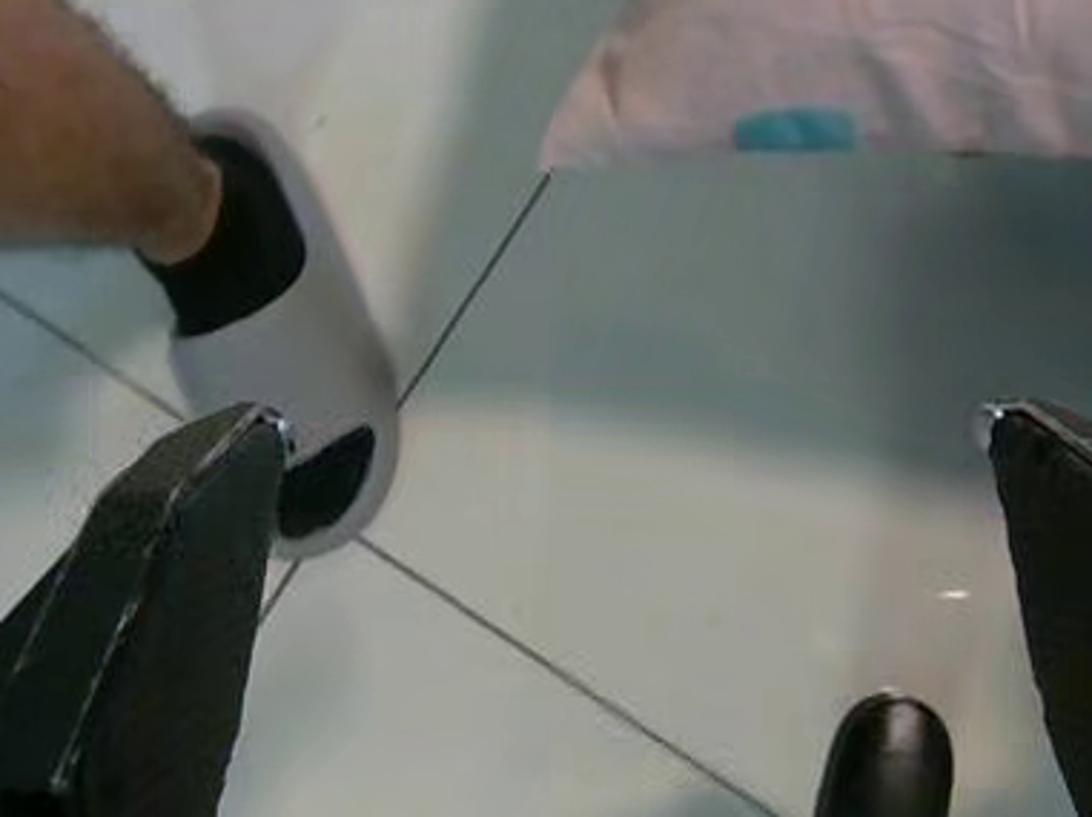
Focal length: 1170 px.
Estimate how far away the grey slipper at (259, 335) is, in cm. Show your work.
Actual size ≈ 12.9 cm
Edges: (175, 371), (361, 293)
Size in pixels = √((361 - 175)² + (371 - 293)²) = 202 px
Depth = focal length · actual size / size in pixels = 1170 · 12.9 / 202 = 74.7 cm
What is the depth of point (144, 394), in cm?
80.4
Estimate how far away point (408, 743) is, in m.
0.732
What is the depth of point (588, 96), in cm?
36.0
